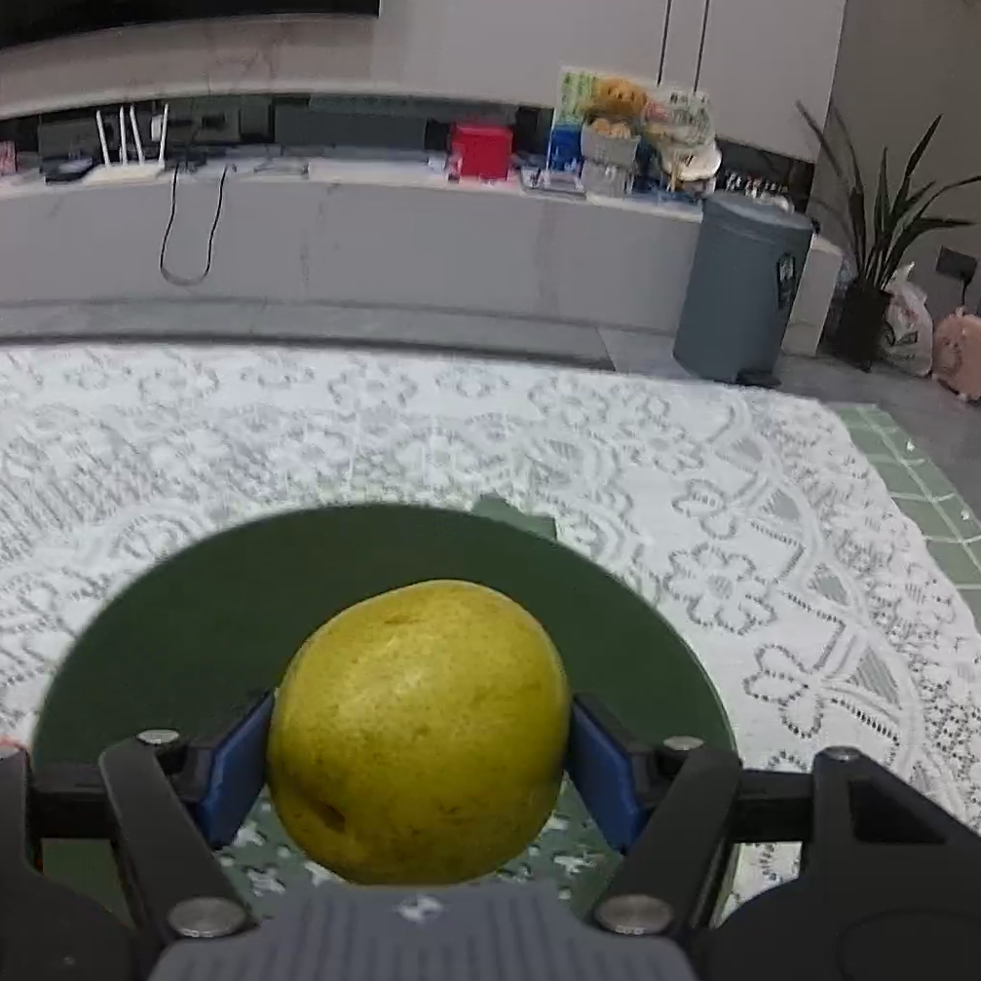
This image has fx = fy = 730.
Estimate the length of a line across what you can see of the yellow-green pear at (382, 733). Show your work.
Real size ≈ 5.3 cm
Edge pixels: (268, 733), (569, 733)
Size in the image = 569 - 268 = 301 px
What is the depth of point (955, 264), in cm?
173.2
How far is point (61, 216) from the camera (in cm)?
150.3
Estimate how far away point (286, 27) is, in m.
1.441
